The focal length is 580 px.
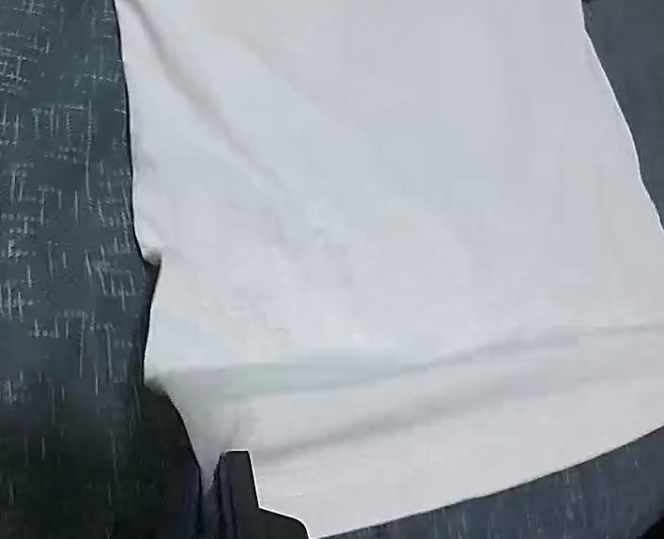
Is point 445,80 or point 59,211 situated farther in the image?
point 445,80

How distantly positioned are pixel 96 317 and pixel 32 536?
0.07 meters

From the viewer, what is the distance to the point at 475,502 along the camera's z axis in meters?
0.20

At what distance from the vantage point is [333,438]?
6.59 inches

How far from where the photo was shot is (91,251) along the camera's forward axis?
6.41 inches

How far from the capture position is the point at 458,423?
0.663 ft

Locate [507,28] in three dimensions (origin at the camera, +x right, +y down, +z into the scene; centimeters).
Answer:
(12.9, -16.6, 36.8)

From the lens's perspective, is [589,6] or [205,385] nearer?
[205,385]

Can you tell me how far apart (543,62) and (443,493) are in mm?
319

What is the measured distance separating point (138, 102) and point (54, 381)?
0.323 ft

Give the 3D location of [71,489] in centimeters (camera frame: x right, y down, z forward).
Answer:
(-7.0, 6.1, 13.9)

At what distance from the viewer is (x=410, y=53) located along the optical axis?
0.28m

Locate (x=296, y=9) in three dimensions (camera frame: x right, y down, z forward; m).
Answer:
(-0.012, -0.119, 0.247)

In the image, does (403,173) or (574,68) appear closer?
(403,173)

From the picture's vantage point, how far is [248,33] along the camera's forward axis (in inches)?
8.75

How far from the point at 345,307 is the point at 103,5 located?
14.4 centimetres

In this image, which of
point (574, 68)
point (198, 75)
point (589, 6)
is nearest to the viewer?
point (198, 75)

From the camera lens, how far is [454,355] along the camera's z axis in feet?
0.71

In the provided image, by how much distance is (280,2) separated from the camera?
0.796ft

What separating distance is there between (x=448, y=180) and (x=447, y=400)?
0.317ft

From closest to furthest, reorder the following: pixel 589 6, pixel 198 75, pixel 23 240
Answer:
pixel 23 240
pixel 198 75
pixel 589 6

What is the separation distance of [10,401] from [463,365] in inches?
6.22

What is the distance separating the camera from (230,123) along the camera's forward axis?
193 millimetres
